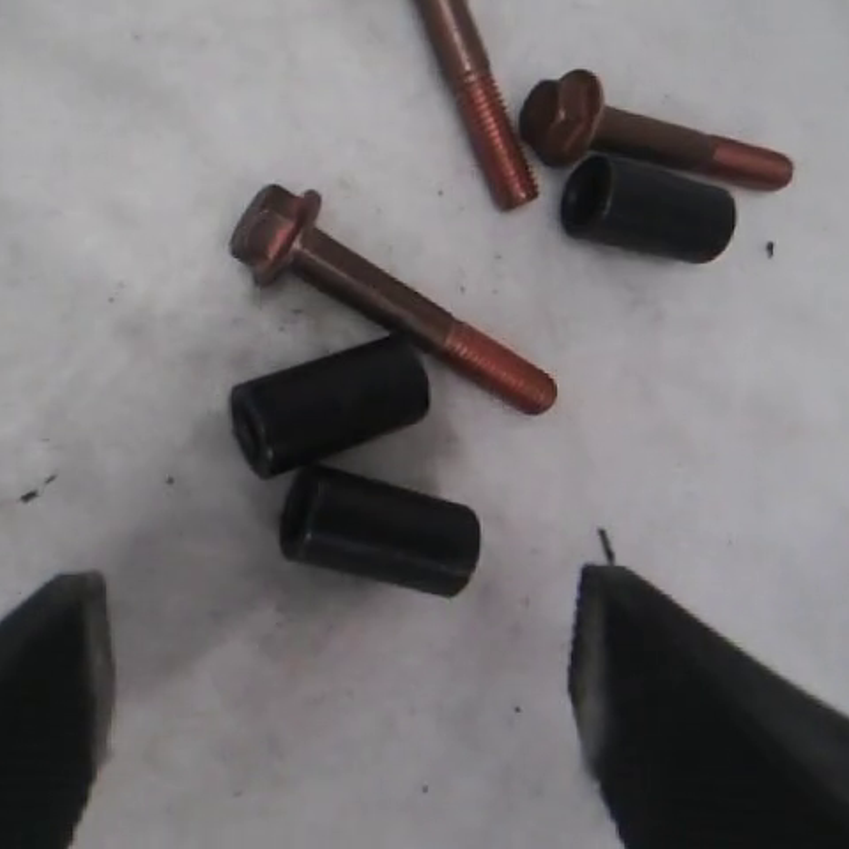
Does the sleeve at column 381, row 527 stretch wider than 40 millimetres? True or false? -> false
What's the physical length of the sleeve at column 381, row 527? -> 36 millimetres
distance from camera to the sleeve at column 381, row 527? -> 153 millimetres
